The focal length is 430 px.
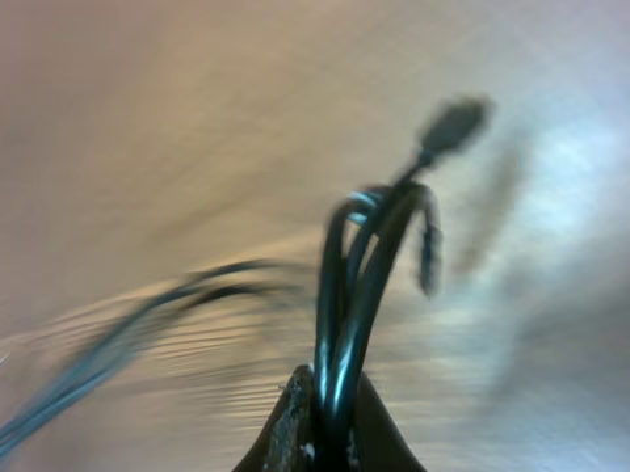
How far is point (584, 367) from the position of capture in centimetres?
18.8

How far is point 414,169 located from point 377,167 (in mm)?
23

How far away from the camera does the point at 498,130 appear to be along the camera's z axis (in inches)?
8.23

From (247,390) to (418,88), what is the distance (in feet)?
0.738

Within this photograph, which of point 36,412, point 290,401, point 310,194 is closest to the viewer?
point 290,401

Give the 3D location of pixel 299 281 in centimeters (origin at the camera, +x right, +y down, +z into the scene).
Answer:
(-0.9, 2.9, 27.4)

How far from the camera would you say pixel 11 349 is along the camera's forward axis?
1.577 feet

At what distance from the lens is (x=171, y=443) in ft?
1.117

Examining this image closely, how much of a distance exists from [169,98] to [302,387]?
12.47 inches

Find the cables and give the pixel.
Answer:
(353, 302)

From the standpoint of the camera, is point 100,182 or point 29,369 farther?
point 29,369

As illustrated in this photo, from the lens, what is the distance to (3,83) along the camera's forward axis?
49.8cm

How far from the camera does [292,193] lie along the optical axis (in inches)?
10.97

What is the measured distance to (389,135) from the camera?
24.2cm

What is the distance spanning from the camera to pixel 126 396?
371mm

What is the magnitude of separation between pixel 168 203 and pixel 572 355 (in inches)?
11.50

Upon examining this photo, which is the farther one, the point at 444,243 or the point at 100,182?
the point at 100,182

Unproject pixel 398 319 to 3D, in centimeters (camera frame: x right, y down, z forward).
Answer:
(4.7, 4.7, 23.8)
